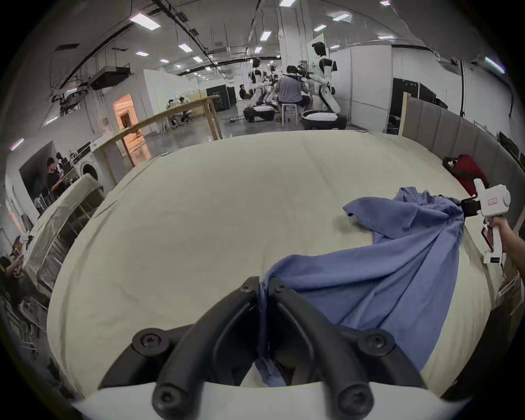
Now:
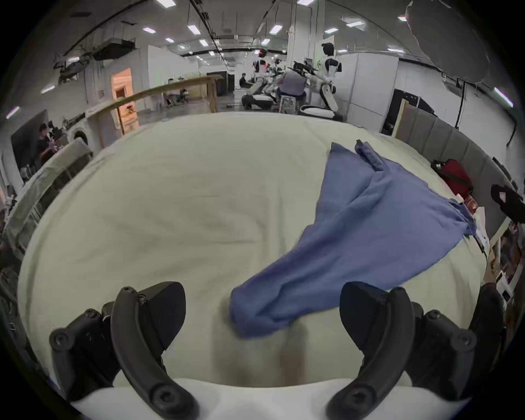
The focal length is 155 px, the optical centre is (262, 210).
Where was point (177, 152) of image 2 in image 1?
[173, 206]
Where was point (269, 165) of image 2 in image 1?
[258, 221]
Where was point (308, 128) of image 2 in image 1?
[306, 150]
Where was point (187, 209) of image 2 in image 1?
[182, 284]
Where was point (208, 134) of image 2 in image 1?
[202, 177]
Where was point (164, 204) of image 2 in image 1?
[163, 277]
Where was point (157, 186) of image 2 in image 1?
[156, 254]
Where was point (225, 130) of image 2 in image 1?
[219, 169]
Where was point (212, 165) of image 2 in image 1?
[203, 226]
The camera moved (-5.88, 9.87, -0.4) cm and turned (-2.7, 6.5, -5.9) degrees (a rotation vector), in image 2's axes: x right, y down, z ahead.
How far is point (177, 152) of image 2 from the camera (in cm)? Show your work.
Same point in image 1: (173, 206)
Lens distortion: too large to triangulate
Depth ≈ 35.7 cm
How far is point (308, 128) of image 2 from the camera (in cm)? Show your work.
Same point in image 1: (306, 150)
Lens distortion: too large to triangulate
Depth ≈ 59.0 cm
